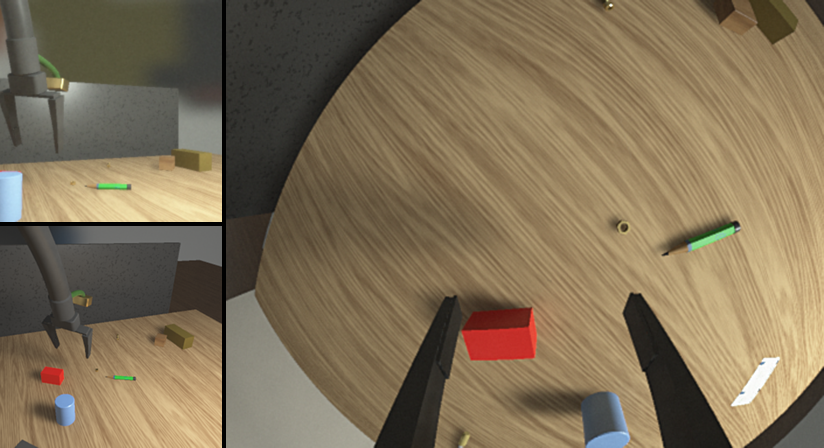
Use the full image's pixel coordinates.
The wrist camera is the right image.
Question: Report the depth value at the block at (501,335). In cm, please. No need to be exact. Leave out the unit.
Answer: 17

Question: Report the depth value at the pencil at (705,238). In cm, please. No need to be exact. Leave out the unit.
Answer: 17

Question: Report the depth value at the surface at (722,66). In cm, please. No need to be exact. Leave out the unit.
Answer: 15

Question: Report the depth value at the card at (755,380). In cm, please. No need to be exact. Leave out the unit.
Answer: 19

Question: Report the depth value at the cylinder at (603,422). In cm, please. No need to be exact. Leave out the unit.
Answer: 16

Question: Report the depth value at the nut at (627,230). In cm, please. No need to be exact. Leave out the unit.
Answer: 18

